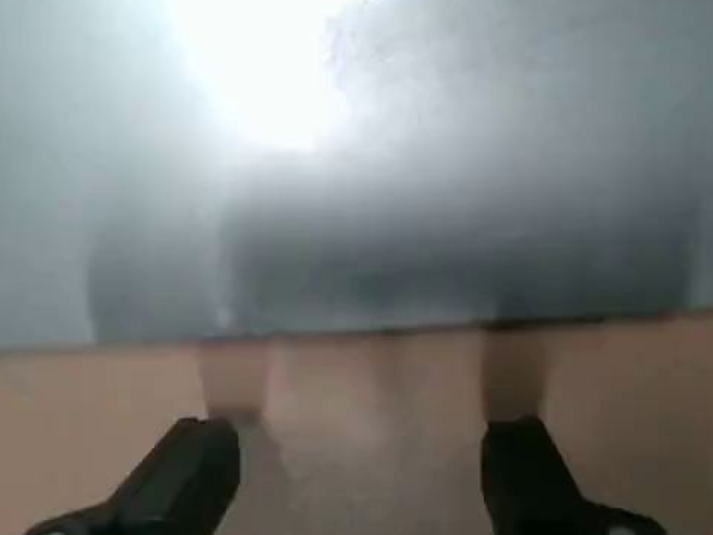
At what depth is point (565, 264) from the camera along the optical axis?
15.3cm

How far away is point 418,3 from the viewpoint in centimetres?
14.2

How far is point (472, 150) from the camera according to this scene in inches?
5.85

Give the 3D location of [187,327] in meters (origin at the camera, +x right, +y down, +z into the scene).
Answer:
(-0.047, 0.017, 0.166)

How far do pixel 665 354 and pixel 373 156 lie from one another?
98mm

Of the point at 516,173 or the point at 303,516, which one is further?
the point at 303,516

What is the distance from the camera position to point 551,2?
0.459 feet

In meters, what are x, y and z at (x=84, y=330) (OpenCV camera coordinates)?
(-0.076, 0.018, 0.169)

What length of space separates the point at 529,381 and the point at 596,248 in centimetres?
4.2

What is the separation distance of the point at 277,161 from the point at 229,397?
0.07m

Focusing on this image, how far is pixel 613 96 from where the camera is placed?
143mm

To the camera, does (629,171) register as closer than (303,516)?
Yes

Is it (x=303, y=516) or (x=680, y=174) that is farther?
(x=303, y=516)

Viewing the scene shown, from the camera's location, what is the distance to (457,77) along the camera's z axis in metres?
0.14

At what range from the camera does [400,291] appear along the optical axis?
0.16m

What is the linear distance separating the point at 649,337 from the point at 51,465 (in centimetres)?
17.7

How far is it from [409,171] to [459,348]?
5.1cm

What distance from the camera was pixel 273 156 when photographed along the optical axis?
15.3 centimetres

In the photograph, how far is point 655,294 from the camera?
15.2 cm

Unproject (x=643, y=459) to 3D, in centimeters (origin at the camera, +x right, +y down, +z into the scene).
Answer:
(8.3, 5.6, 16.3)

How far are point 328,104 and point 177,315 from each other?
72 millimetres
